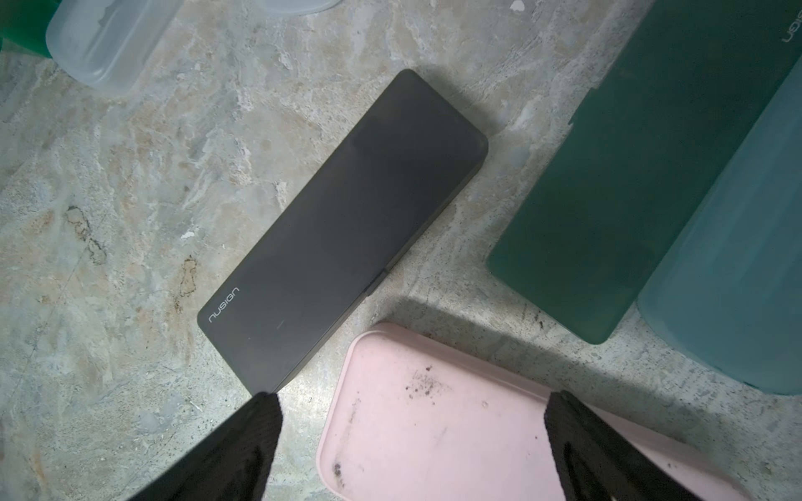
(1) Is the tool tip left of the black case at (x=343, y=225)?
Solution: Nope
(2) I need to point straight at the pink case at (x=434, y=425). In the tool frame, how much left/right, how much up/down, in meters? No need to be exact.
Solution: 0.02 m right; 0.05 m down
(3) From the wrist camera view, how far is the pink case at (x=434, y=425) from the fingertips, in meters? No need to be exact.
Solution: Approx. 0.06 m
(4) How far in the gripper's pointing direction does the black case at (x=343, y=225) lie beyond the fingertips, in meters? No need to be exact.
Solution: Approx. 0.09 m
